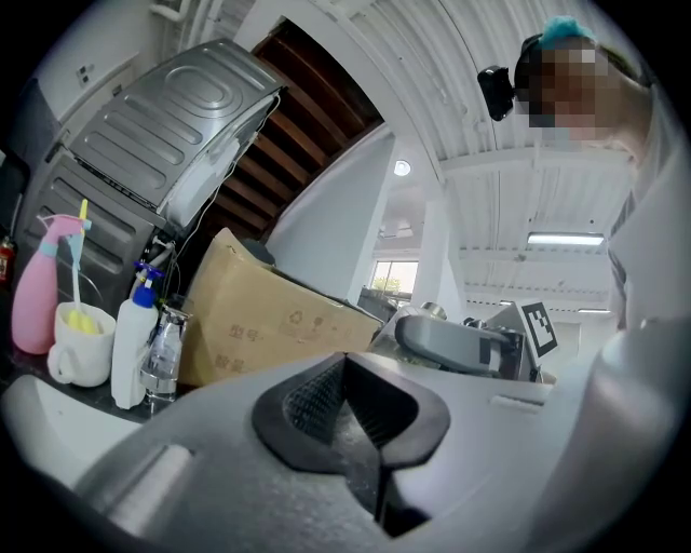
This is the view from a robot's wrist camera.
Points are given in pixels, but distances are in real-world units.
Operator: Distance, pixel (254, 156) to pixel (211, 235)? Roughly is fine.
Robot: Approximately 1.2 m.
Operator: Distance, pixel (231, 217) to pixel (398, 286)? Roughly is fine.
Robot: Approximately 3.0 m.
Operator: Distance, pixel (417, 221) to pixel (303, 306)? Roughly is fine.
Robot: Approximately 2.6 m.
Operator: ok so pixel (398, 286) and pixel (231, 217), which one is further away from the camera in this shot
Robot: Looks like pixel (398, 286).
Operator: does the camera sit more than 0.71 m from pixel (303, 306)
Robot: No
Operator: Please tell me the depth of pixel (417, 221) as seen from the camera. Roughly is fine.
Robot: 2.4 m.
